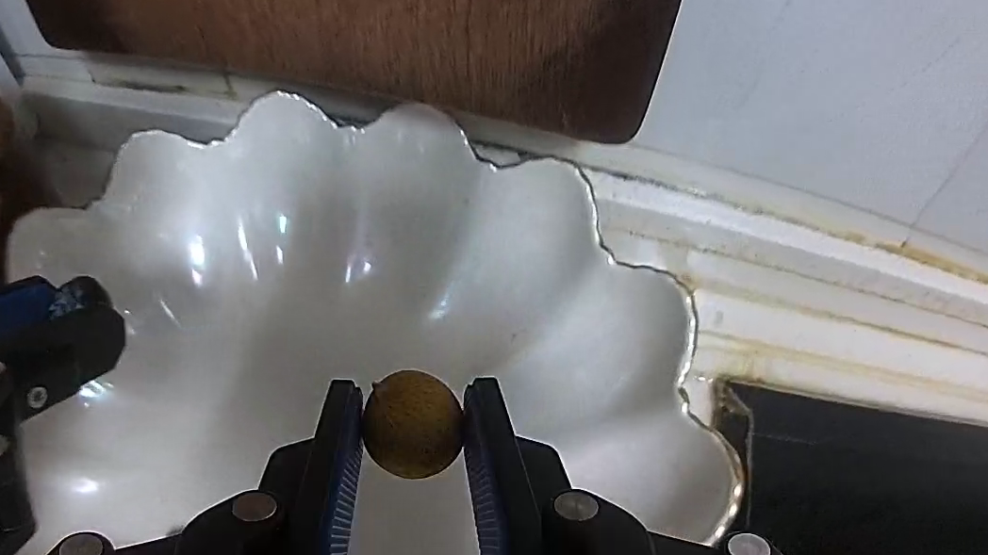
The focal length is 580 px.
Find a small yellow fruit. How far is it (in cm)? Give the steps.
Pixel: (411, 417)
Opposite edges: (412, 370), (412, 478)
Size in the image = 478 − 370 = 108 px
Actual size ≈ 2.2 cm
Depth = focal length × actual size ÷ size in the image = 580 × 2.2 ÷ 108 = 11.8 cm
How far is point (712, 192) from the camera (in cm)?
23.0
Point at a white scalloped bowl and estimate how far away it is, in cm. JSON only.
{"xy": [274, 260], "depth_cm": 25.1}
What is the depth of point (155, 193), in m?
0.23
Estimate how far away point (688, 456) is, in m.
0.16
